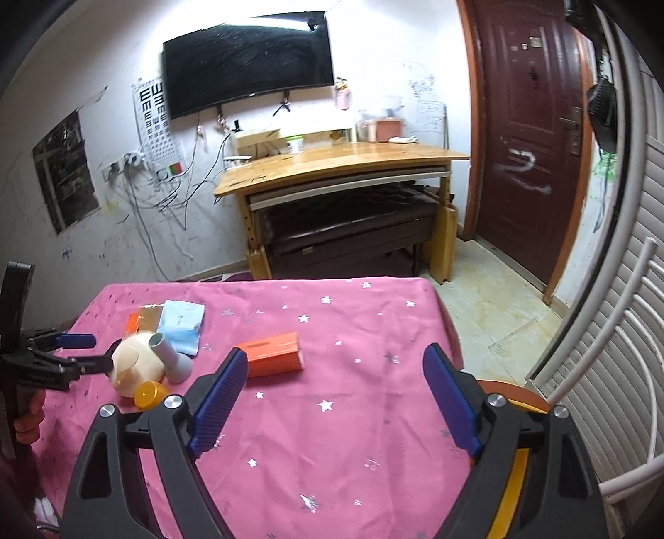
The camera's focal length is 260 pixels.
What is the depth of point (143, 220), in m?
1.29
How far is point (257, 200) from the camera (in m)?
0.89
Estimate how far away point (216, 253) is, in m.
1.60
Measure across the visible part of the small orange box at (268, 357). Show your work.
Real size ≈ 3.3 cm
Edge pixels: (265, 337), (272, 376)
Size in pixels = sqrt((272 - 265)^2 + (376 - 337)^2) = 40 px
